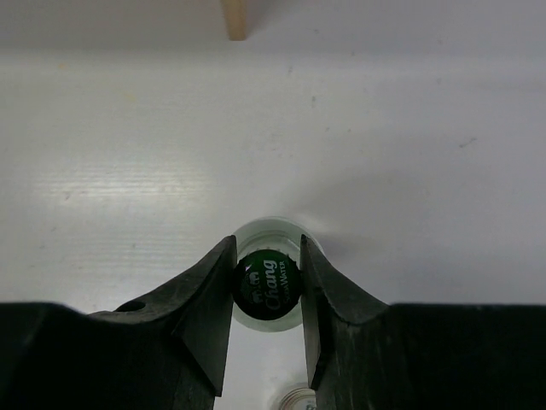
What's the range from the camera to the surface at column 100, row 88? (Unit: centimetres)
~30.7 cm
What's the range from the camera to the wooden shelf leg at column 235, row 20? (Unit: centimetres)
~28.3 cm
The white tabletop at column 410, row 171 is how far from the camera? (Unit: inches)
~12.2 in
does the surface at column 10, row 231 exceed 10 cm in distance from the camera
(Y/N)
Y
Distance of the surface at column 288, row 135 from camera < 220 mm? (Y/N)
N
